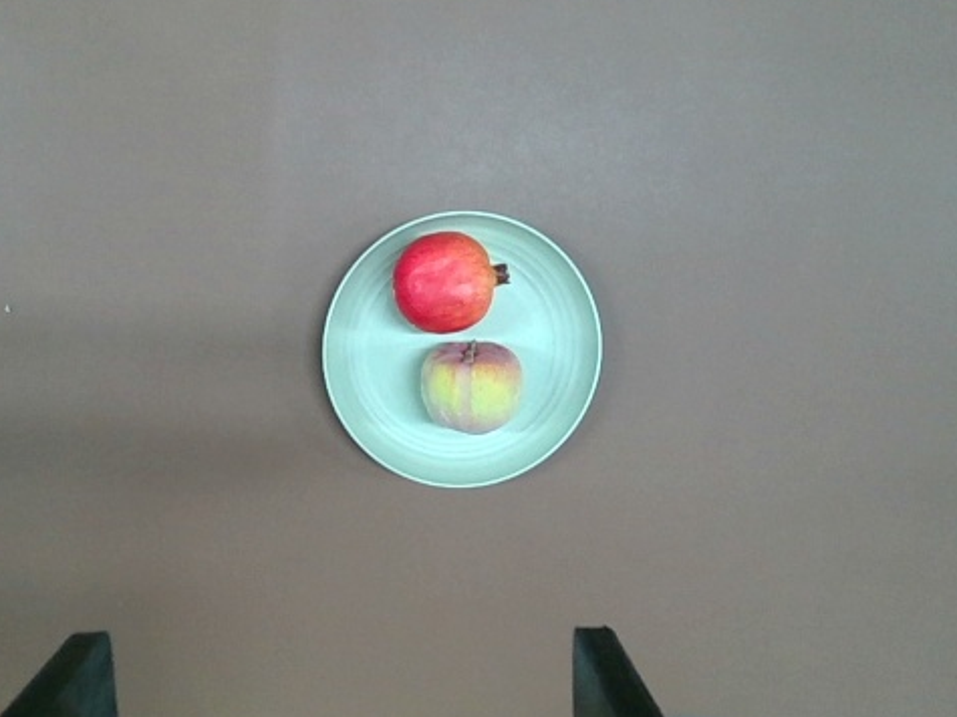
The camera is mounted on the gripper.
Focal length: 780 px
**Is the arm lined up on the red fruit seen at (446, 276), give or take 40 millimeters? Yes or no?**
No

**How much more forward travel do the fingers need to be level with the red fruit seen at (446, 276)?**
Roughly 402 millimeters

